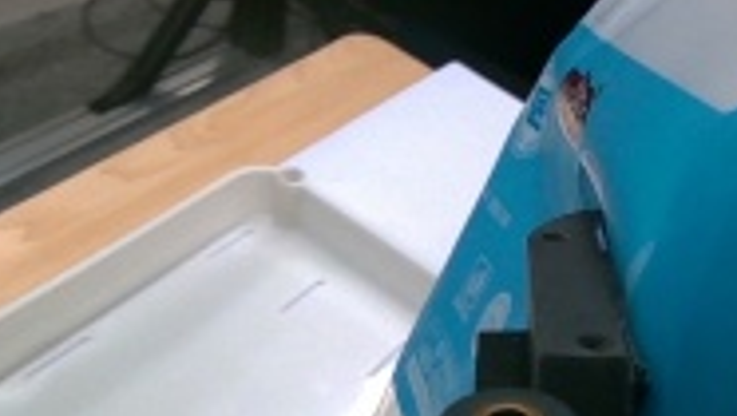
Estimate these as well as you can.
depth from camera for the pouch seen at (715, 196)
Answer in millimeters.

77 mm.

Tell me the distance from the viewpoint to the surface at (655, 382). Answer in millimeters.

About 77 mm from the camera.

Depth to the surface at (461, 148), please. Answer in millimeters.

Roughly 631 mm.

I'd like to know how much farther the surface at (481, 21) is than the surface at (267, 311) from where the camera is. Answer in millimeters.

Looks like 1013 mm.

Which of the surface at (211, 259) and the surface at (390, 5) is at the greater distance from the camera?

The surface at (390, 5), it's more distant.

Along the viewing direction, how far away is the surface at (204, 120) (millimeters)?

Its depth is about 638 mm.

